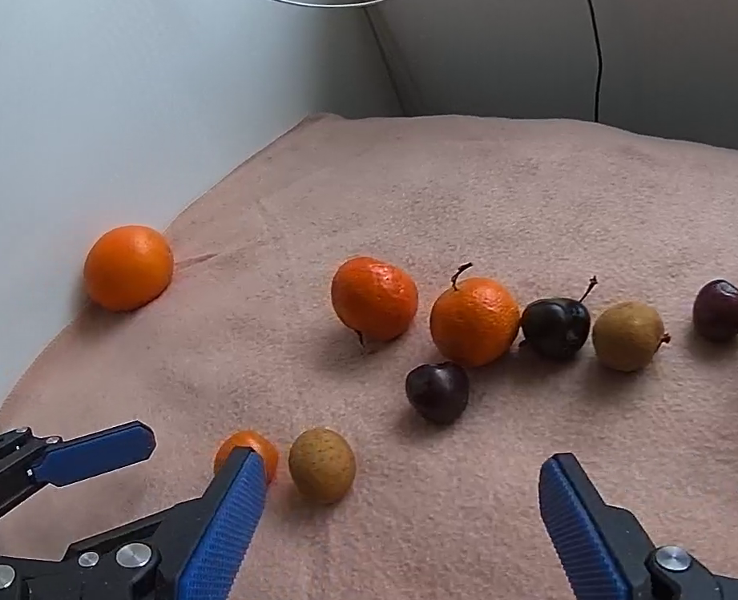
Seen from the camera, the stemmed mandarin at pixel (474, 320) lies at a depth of 18 cm.
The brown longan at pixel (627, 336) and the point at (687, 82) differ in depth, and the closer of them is the brown longan at pixel (627, 336).
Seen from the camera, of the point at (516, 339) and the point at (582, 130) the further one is the point at (582, 130).
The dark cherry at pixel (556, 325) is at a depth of 18 cm.
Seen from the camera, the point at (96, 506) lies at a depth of 21 cm.
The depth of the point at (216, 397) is 24 cm.
